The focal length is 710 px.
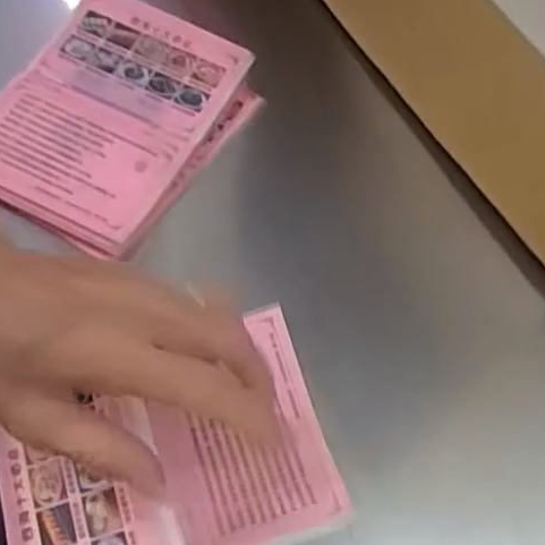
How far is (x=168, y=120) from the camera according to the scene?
44.4 cm

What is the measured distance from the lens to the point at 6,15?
0.572 m

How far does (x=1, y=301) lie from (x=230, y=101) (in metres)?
0.240

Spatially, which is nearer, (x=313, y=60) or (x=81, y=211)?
(x=81, y=211)

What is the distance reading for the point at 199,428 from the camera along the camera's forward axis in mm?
369

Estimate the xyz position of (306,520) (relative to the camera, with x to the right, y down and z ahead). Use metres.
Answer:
(0.017, 0.122, 0.348)

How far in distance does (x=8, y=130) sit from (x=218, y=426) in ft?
0.724

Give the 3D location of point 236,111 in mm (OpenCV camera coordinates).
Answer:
(-24, -105, 470)

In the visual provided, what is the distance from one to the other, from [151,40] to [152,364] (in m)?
0.277

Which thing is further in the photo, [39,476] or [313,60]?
[313,60]

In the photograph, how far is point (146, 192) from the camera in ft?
1.370

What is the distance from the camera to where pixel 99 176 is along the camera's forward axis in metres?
0.418

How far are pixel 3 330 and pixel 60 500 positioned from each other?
11.5cm

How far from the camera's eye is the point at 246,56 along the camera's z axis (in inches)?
18.25

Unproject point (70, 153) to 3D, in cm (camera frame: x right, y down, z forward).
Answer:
(-12.0, -7.1, 42.5)

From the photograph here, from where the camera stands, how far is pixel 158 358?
0.265 m

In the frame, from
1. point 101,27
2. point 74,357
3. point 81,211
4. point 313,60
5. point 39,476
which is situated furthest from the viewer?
point 313,60

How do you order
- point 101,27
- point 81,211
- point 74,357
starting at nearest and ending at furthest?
1. point 74,357
2. point 81,211
3. point 101,27

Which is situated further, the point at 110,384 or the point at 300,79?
the point at 300,79

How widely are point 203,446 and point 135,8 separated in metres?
0.287

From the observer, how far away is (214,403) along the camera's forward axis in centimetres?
26.5

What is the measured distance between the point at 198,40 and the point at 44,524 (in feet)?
1.016

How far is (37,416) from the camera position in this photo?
274 millimetres
